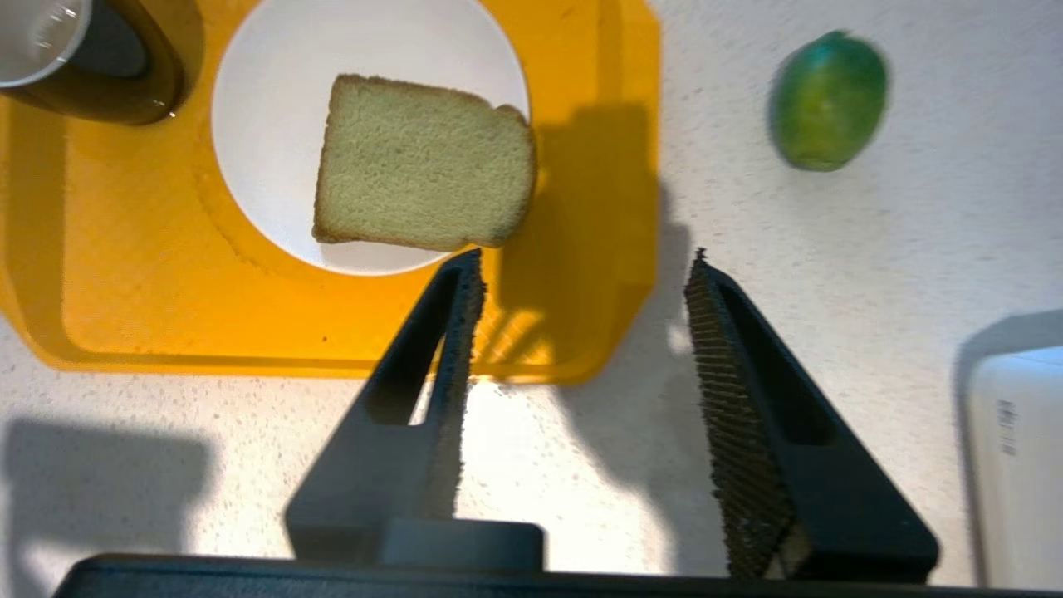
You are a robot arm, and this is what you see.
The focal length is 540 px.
Planning a pinch grasp on the lime at (828, 94): how wide is it?
(A) 4.0 cm (B) 1.4 cm (C) 2.4 cm (D) 6.8 cm
Answer: (D)
Planning a pinch grasp on the bread at (426, 175): how wide is it?
(A) 13.4 cm (B) 23.4 cm
Answer: (A)
